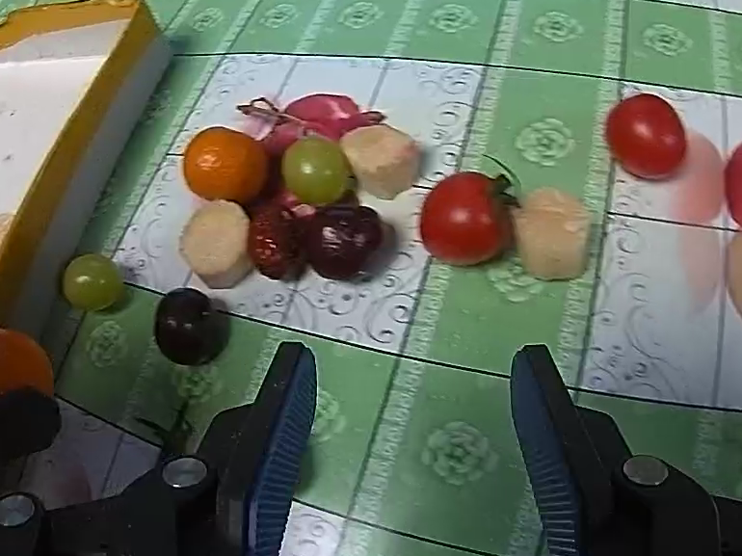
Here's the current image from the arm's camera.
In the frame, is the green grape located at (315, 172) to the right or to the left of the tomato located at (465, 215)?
left
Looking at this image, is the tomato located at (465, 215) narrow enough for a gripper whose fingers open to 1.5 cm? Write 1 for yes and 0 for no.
0
